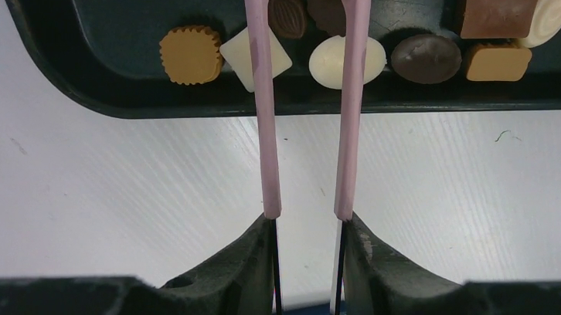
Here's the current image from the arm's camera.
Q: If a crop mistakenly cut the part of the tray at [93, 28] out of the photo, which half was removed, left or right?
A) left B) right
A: A
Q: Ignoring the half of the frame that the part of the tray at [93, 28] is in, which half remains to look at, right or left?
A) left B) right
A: B
